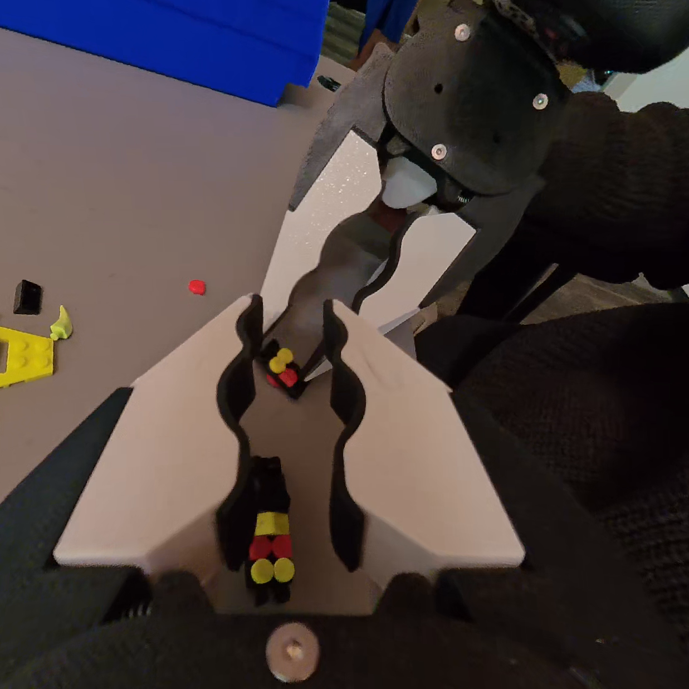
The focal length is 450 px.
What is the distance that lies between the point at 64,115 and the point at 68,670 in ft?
1.061

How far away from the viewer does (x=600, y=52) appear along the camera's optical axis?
0.395ft

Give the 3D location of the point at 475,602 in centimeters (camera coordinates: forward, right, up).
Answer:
(6.1, 1.7, -3.4)

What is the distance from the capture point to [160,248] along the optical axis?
239mm

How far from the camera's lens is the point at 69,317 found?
0.188m

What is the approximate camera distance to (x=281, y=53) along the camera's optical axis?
1.176 ft

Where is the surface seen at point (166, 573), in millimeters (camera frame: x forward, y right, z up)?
(60, -25, -32)

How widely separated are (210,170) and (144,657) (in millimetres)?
307

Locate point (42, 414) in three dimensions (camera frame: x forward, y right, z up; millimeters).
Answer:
(161, -117, -27)

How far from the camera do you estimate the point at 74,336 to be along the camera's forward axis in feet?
0.608

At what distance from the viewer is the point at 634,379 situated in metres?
0.230

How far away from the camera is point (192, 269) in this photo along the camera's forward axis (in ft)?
0.789

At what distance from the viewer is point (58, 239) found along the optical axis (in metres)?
0.212

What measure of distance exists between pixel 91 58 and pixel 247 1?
124 mm

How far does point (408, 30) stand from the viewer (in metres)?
3.453
